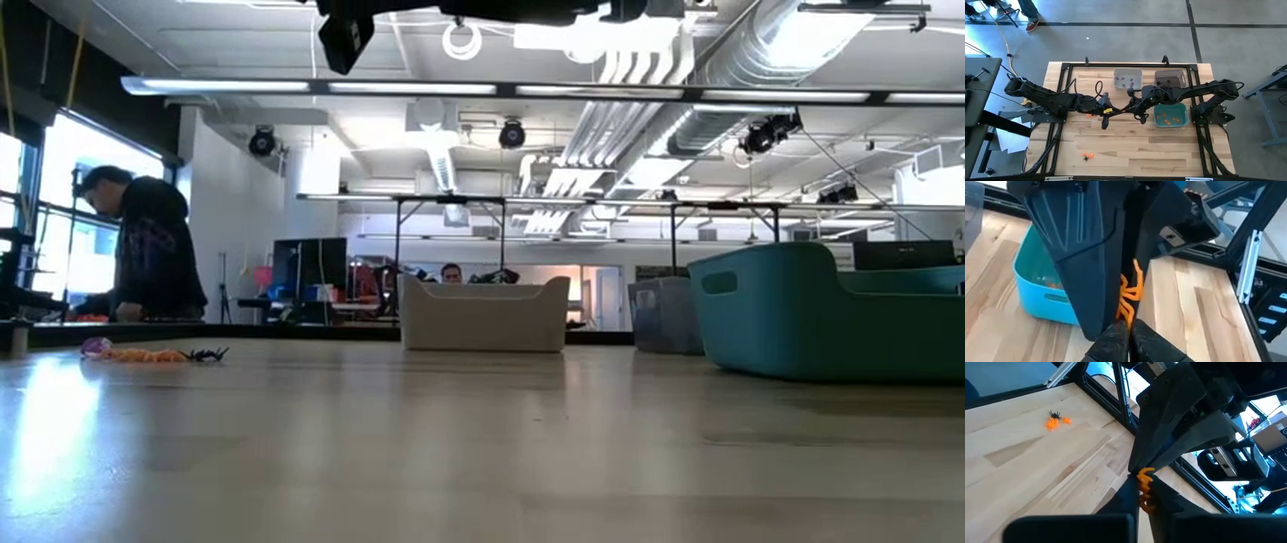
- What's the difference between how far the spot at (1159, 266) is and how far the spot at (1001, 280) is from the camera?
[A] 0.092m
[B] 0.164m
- B
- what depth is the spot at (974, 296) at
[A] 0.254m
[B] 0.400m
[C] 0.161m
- B
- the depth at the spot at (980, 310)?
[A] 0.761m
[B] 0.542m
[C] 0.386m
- C
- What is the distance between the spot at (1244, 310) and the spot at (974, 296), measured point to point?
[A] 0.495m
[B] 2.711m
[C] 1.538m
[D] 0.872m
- A
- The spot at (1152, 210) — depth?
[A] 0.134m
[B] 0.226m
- A
